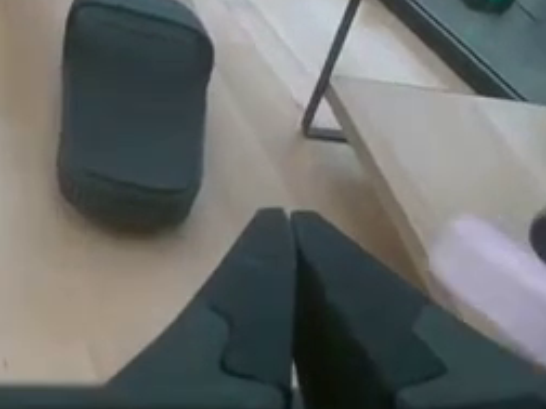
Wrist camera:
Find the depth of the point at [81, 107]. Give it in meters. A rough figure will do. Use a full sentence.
From the lens, the point at [81, 107] is about 0.38 meters away.
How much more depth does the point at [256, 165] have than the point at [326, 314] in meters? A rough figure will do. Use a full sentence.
From the camera, the point at [256, 165] is more distant than the point at [326, 314] by 0.36 meters.
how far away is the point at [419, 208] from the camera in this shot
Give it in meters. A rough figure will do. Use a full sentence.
The distance between the camera and the point at [419, 208] comes out to 0.37 meters.
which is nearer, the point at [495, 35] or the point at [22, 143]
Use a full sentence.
Of the point at [22, 143] and the point at [495, 35], the one nearer the lens is the point at [22, 143].
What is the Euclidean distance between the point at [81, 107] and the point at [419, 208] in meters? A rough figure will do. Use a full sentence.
The vector from the point at [81, 107] to the point at [419, 208] has a length of 0.19 meters.
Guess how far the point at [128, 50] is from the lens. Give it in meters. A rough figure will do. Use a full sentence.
The distance between the camera and the point at [128, 50] comes out to 0.41 meters.
